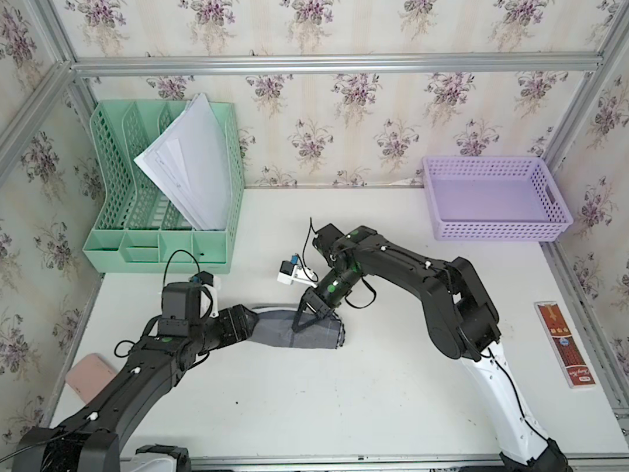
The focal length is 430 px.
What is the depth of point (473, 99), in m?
1.074
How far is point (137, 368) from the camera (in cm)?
56.5
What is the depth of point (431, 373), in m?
0.895
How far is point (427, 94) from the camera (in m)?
1.065
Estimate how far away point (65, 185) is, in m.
0.974
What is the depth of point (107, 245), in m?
1.070
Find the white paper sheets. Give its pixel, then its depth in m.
(186, 159), 0.970 m
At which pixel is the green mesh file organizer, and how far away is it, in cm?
(145, 227), 112.6 cm
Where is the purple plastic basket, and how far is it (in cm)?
(470, 197), 123.5 cm
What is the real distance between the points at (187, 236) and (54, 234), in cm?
28.1
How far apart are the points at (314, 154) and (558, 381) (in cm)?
79.4
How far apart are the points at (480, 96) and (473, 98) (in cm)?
1.9
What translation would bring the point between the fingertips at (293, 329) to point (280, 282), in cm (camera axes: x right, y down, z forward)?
-2.7, -10.0, -0.6
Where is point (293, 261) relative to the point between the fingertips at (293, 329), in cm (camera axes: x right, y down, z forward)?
0.0, -14.4, 0.1
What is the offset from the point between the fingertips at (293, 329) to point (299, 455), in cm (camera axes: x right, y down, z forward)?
1.7, 20.9, -11.1
